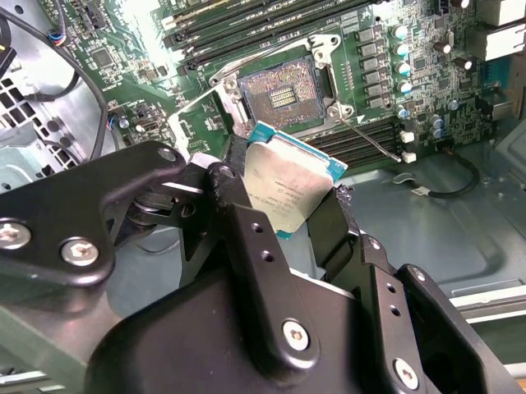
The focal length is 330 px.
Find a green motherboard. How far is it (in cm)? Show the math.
Position in the image: (300, 66)
Endpoints: (99, 86), (486, 86)
Span in pixels = 486 - 99 = 387 px
True span ~ 30.5 cm
Depth = focal length * true span / span in pixels = 330 * 30.5 / 387 = 26.0 cm
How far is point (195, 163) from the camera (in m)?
0.119
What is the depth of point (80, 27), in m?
0.233
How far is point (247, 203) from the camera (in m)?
0.100
